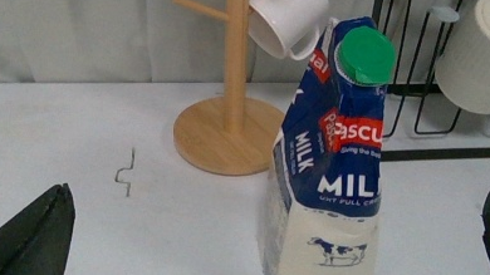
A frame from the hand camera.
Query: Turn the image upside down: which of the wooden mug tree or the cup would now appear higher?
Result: the wooden mug tree
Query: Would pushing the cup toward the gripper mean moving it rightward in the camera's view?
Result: no
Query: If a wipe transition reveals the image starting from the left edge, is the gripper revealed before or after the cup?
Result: before
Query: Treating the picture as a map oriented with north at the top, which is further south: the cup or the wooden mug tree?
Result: the wooden mug tree
